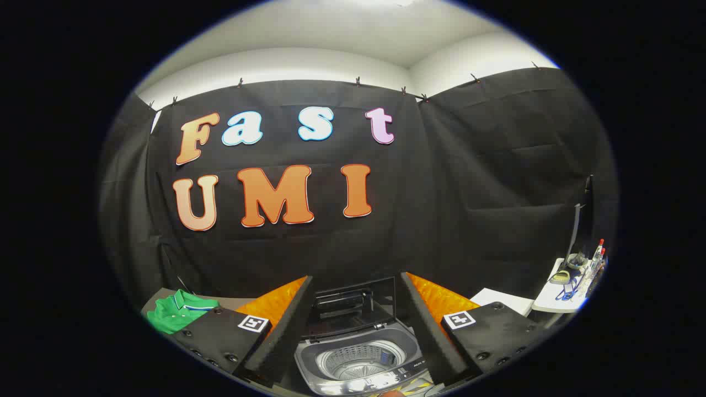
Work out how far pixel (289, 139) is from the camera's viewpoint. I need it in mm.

888 millimetres.

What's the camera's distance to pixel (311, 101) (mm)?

928 millimetres, roughly.

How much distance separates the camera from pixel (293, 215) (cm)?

About 88.6 centimetres.

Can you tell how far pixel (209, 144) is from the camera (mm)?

Its depth is about 720 millimetres.

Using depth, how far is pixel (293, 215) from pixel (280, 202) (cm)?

Just about 10.2 centimetres.

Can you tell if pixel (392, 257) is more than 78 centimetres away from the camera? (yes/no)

Yes

